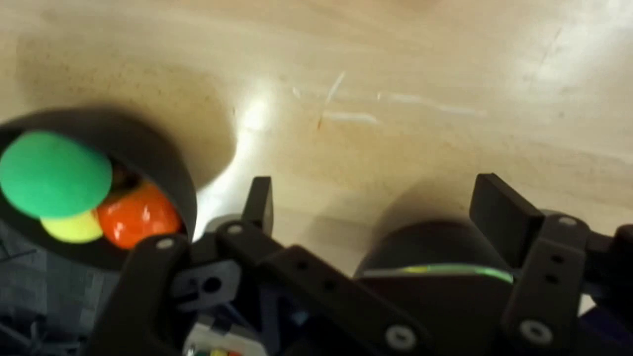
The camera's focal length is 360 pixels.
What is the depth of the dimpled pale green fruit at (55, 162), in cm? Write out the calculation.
Actual span ≈ 5.8 cm
Endpoints: (55, 133), (55, 217)
Span in the image = 217 − 133 = 84 px
Depth = focal length × actual span ÷ span in the image = 360 × 5.8 ÷ 84 = 24.9 cm
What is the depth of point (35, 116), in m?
0.253
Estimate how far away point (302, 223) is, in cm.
34.2
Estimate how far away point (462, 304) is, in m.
0.085
